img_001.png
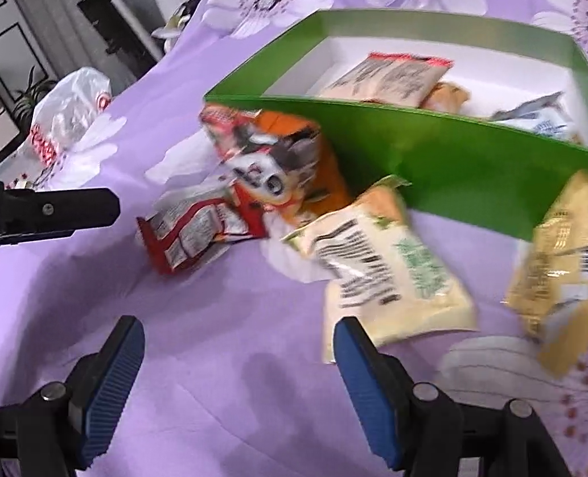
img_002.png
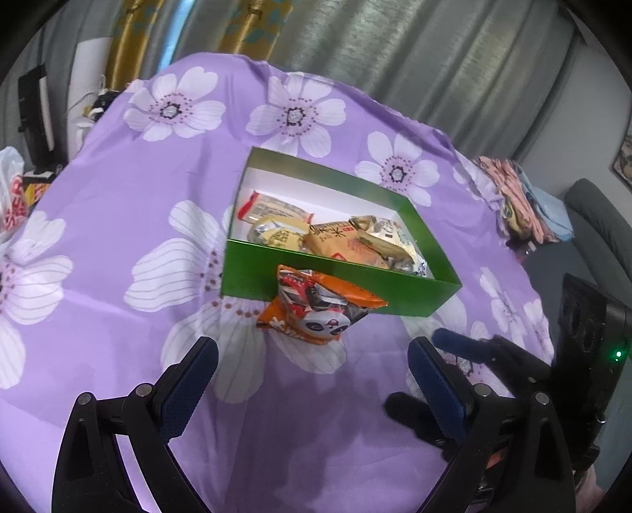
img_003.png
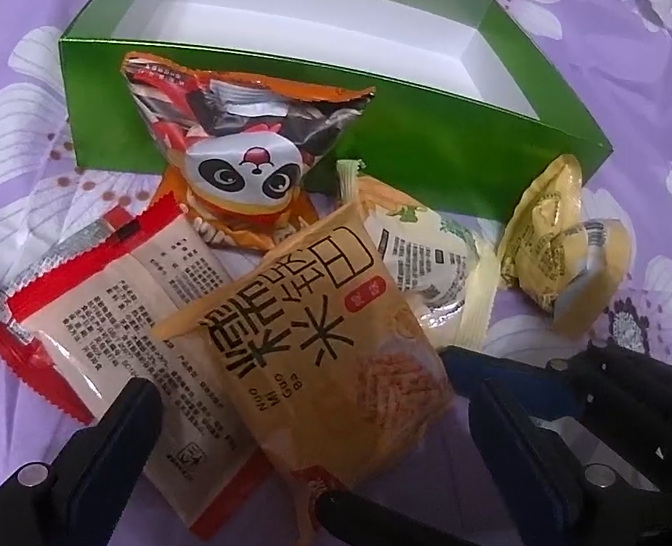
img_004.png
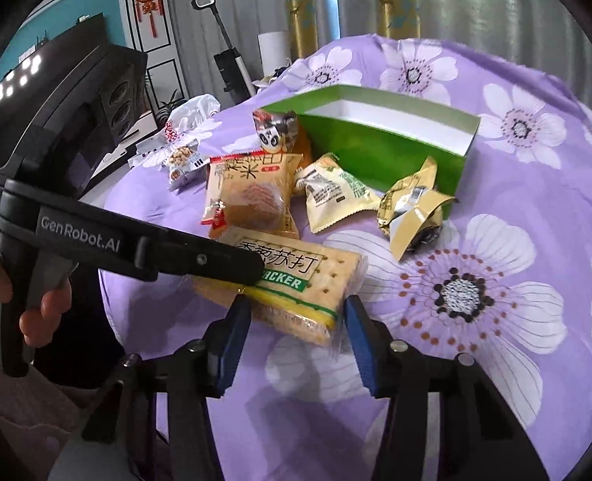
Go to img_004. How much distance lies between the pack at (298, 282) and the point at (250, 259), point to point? ~2.8 centimetres
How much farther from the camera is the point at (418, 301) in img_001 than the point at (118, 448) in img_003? 6.8 centimetres
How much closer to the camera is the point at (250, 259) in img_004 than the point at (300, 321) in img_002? 4.6 centimetres
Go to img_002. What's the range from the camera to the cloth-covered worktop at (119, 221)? ~20.9 centimetres
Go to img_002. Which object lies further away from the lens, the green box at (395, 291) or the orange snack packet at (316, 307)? the green box
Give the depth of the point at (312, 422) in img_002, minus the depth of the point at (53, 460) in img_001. 12.4 centimetres
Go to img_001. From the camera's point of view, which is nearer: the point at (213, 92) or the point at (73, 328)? the point at (73, 328)
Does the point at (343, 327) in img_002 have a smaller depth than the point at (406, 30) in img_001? yep
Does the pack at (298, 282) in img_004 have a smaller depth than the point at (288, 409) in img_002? yep
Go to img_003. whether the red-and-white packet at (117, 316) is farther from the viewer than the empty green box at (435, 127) nope
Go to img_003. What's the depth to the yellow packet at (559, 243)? ~19.3 centimetres
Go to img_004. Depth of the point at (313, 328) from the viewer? ~10.7 centimetres
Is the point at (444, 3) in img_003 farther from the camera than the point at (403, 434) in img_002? yep
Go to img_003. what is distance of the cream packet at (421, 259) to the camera ~17.6 centimetres
